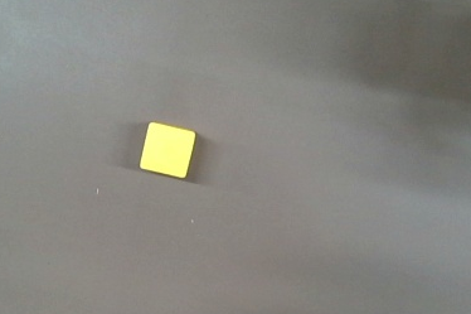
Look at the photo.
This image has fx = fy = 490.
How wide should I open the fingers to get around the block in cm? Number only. 5.0
